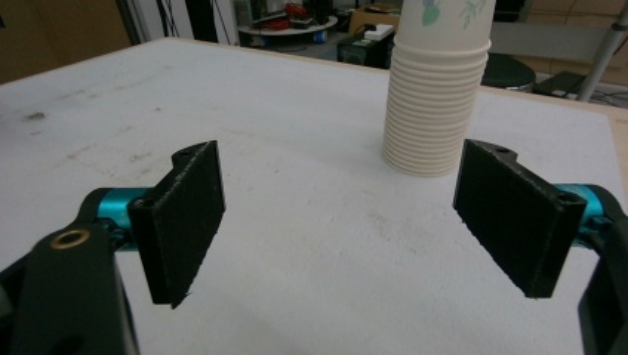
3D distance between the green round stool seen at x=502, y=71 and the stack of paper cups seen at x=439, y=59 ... 102.5 centimeters
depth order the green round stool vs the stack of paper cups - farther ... The green round stool
